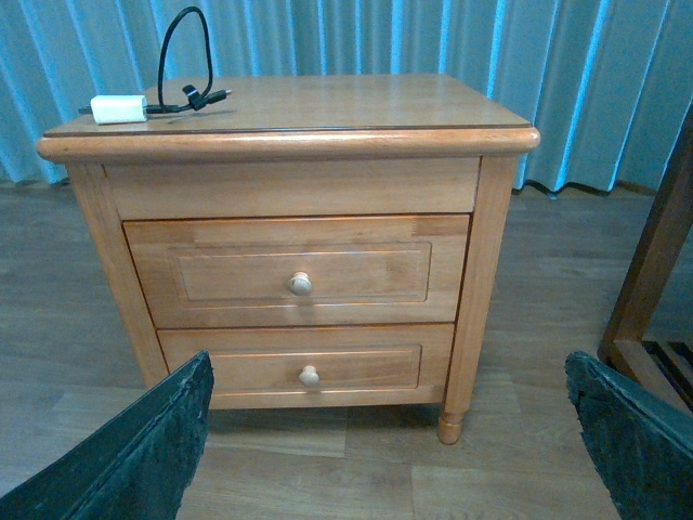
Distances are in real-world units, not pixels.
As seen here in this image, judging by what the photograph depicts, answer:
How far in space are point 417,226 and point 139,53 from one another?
1.392m

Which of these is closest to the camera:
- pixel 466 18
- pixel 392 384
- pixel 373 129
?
pixel 373 129

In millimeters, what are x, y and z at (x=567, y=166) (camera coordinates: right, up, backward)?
(810, 365, -1575)

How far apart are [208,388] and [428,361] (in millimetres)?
497

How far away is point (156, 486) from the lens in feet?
0.248

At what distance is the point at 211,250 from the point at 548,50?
1.392 m

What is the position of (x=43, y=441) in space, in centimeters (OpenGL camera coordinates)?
(-48.8, -28.3, -68.6)

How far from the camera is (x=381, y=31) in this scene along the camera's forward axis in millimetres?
1381

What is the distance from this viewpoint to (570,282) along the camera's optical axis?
3.503ft

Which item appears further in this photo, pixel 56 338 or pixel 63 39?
pixel 63 39

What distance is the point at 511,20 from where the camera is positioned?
134.6 cm

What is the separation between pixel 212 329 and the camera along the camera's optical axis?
0.525 m

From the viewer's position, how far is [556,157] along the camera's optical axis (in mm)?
1539

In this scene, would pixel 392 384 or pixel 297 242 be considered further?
pixel 392 384

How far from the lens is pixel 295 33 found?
1.399 m

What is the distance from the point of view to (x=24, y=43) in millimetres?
1411

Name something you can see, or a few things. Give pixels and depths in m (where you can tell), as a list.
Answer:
- charger (117, 109): 0.413 m
- black cable (162, 72)
- nightstand (325, 109)
- drawer (357, 271): 0.485 m

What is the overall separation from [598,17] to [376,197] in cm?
130.8
